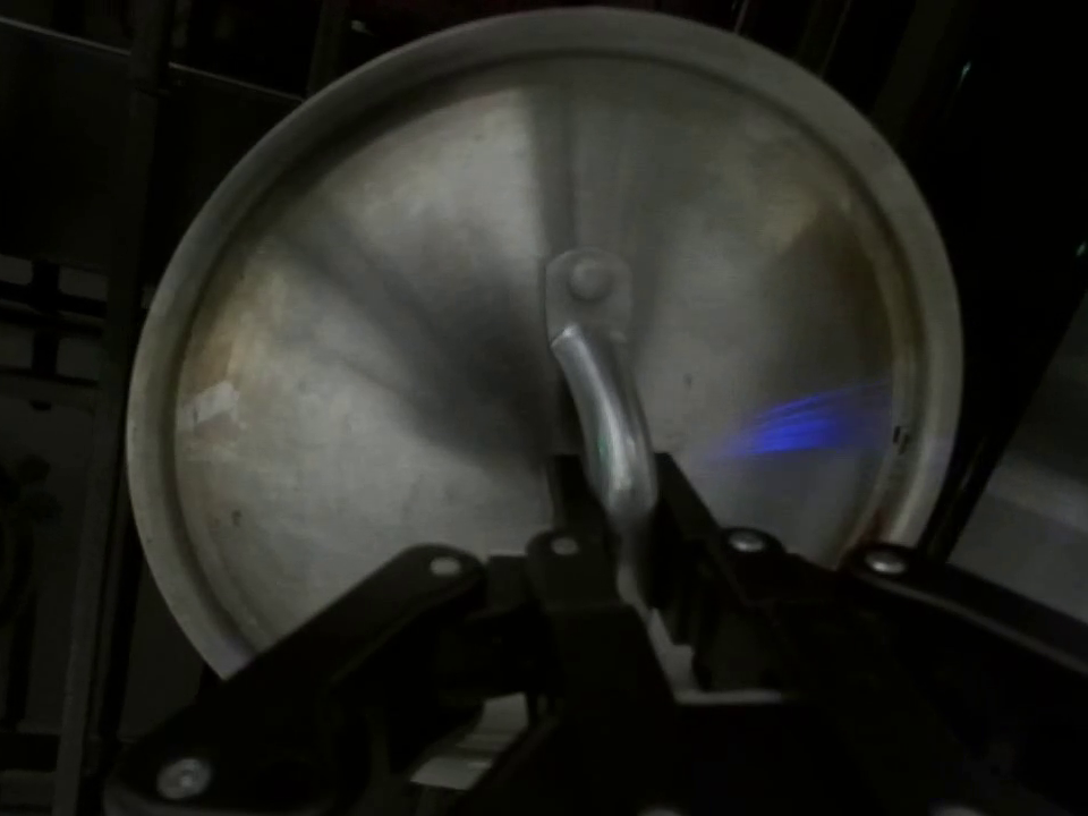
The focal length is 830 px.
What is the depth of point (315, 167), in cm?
16.9
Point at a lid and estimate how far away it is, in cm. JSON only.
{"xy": [347, 426], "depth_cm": 18.8}
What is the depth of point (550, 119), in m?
0.171
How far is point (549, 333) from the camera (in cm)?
18.0
